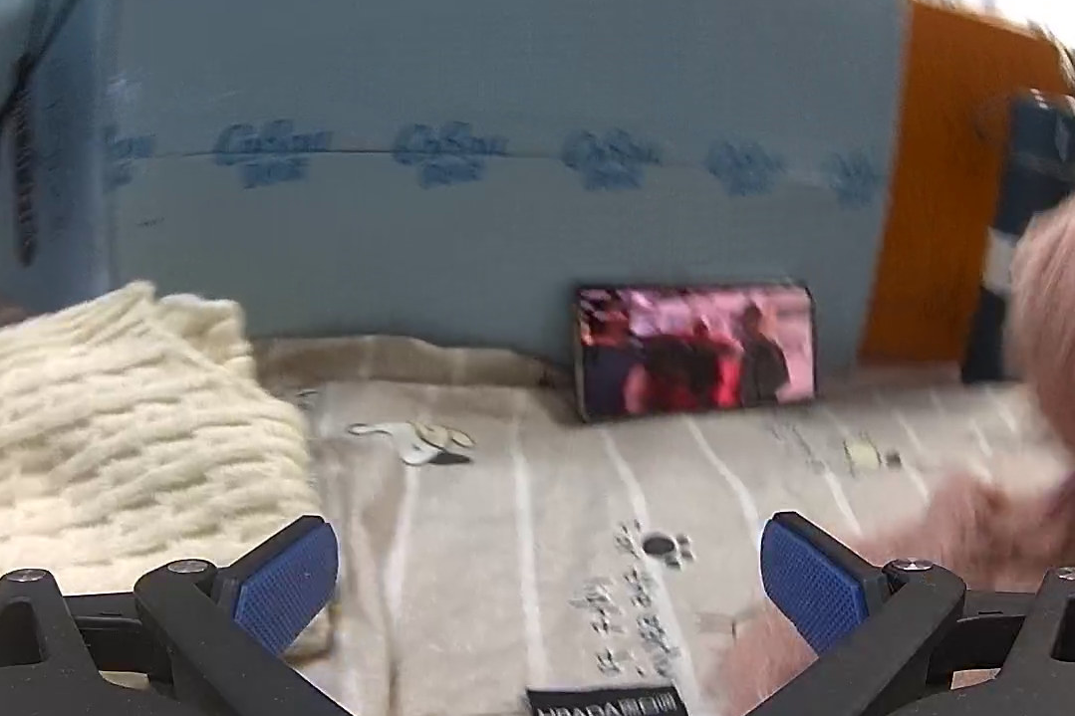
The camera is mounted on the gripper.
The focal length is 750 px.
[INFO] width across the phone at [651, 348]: 6.9 cm.
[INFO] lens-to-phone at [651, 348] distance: 39.8 cm.
